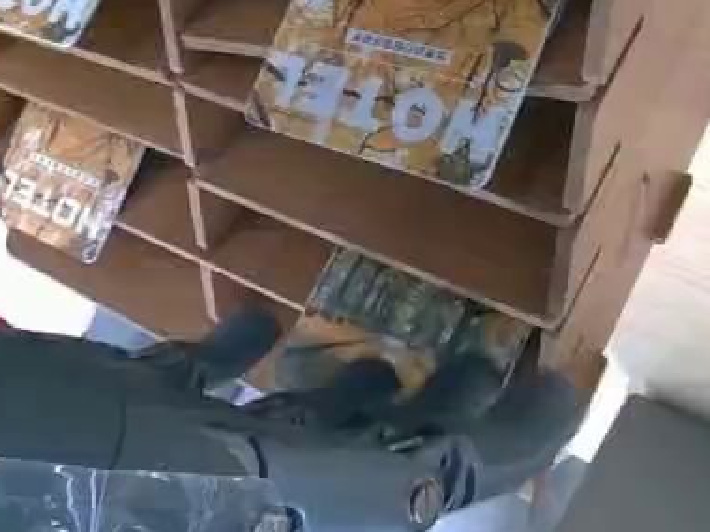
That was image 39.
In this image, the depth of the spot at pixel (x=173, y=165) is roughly 23.3 cm.
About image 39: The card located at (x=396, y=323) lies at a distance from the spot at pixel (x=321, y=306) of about 2.0 cm.
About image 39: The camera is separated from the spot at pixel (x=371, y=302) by 19.5 cm.
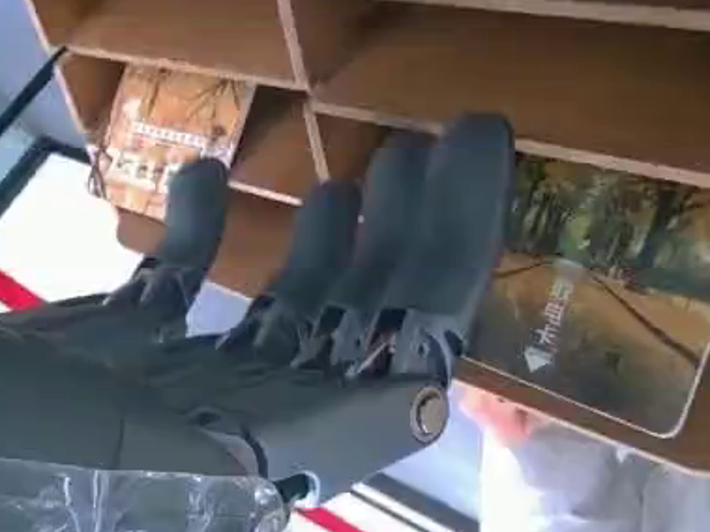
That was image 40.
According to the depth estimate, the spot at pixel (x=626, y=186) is 15.8 cm from the camera.
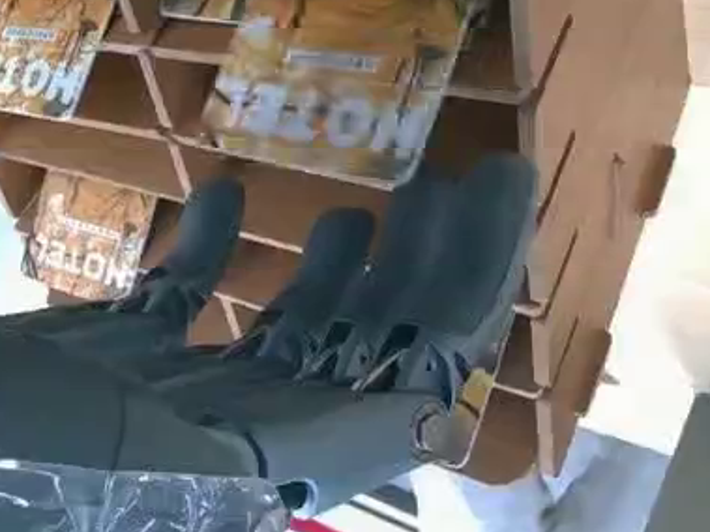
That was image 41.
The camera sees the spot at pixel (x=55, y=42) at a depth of 22.5 cm.
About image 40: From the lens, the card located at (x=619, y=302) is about 15.4 cm away.
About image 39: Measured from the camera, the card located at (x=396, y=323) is 19.1 cm away.
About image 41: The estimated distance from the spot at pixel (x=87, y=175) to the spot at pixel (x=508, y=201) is 16.2 cm.
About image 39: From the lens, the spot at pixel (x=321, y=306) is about 20.0 cm away.
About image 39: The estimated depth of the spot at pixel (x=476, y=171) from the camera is 13.7 cm.
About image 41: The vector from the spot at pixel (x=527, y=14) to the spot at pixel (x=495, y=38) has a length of 1.8 cm.
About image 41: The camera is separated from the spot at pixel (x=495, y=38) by 16.0 cm.
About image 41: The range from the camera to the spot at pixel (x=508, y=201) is 15.1 cm.
